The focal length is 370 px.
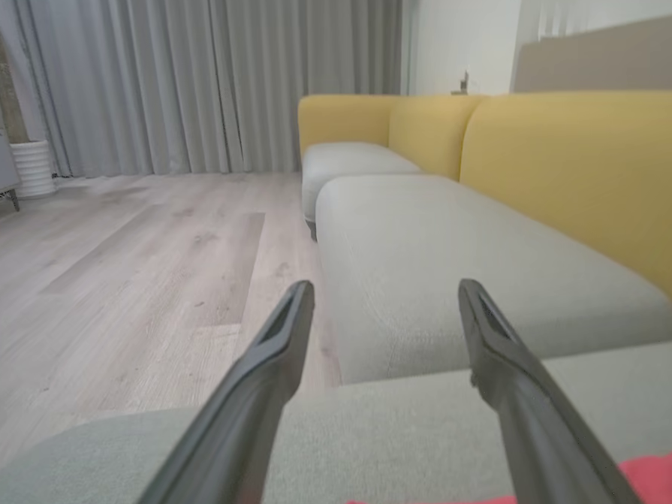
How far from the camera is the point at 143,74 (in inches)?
125.04

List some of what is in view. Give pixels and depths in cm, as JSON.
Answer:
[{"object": "yellow backrest", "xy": [656, 196], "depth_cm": 63.1}]

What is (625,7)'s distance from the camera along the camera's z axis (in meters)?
1.268

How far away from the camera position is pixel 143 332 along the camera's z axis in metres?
1.132

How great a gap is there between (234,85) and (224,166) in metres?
0.693

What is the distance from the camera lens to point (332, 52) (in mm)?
3282

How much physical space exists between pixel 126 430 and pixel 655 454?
454 mm

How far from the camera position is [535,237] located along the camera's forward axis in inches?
30.05

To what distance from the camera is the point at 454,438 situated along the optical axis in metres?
0.289

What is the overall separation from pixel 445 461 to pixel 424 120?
1.860 m

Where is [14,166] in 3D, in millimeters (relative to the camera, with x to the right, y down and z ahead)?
(-1861, -497, 2327)

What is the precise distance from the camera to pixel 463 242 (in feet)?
2.386

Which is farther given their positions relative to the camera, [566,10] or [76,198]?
[76,198]

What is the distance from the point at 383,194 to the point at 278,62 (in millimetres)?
2638

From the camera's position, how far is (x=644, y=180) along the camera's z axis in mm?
661

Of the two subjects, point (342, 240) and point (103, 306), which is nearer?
point (342, 240)

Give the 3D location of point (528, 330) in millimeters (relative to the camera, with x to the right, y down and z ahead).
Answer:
(277, 113, 497)

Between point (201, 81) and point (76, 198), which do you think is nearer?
point (76, 198)
